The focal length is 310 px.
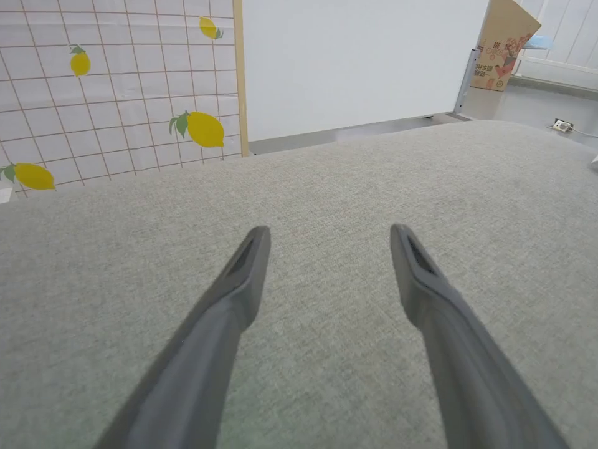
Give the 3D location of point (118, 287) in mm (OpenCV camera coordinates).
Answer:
(-78, 27, 136)

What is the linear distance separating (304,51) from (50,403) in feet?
3.229

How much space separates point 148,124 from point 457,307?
715mm

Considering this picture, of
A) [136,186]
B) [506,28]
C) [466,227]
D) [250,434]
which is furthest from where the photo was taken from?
[506,28]

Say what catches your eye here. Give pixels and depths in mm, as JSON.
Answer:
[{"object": "lemon-patterned tile wall", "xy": [77, 93], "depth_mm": 558}, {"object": "cardboard box", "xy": [507, 43], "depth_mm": 2048}]

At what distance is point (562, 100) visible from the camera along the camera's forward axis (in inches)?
87.77

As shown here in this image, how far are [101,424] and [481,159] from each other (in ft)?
1.062

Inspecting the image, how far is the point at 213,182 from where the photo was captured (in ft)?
0.722

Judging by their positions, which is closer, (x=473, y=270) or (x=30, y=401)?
(x=30, y=401)

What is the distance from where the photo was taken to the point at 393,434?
93mm

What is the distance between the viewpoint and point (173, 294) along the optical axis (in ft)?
0.438

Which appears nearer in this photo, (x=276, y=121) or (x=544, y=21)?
(x=276, y=121)

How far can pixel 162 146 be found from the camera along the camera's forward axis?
2.253ft

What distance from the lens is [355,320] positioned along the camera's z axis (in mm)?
126

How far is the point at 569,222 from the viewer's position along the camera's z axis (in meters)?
0.196

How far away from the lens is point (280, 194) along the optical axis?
8.21 inches

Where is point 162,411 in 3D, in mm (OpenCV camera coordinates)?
(-23, 32, 54)

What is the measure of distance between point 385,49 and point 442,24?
0.294 meters
